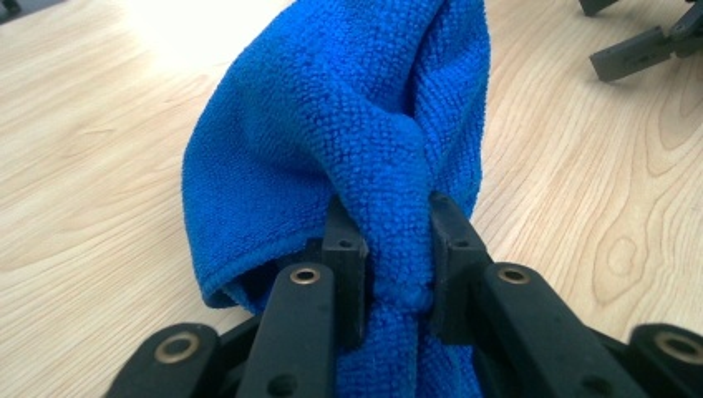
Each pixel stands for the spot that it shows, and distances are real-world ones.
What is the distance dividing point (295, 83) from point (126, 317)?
14.1 centimetres

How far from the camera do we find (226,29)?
29.9cm

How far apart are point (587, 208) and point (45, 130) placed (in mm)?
334

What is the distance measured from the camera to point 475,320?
7.5cm

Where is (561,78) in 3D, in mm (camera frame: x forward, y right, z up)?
(264, 155, 89)

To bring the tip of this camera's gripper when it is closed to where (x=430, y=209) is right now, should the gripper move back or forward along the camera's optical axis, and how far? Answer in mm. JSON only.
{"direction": "back", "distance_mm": 20}

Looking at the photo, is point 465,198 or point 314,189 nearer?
point 314,189

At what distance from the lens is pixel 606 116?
241 mm

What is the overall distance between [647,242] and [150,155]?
0.284 meters

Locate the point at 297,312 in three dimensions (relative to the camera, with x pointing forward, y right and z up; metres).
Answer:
(0.062, -0.009, -0.019)

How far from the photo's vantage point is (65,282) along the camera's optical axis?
17.3cm

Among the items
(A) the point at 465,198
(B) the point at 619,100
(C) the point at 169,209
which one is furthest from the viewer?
(B) the point at 619,100

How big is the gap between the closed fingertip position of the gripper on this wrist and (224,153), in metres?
0.070

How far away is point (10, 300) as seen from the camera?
0.548 ft

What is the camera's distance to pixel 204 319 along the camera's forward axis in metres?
0.163

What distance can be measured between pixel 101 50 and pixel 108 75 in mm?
36

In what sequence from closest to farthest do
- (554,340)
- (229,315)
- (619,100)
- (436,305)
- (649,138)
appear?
(554,340), (436,305), (229,315), (649,138), (619,100)

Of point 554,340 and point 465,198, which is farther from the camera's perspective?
point 465,198

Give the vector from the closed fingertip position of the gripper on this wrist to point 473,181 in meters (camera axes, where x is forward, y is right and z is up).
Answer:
(0.029, 0.038, 0.014)

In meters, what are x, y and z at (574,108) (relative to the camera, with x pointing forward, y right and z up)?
(0.245, 0.153, 0.062)

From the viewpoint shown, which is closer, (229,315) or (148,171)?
(229,315)

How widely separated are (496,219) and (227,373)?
165mm

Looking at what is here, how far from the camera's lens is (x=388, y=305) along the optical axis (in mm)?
84

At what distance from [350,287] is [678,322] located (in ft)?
0.576

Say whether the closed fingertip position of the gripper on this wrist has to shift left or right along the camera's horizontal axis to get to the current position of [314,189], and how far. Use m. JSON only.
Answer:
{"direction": "left", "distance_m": 0.022}

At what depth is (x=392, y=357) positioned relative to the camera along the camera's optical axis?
81 millimetres

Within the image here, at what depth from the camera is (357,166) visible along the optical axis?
8.9 cm
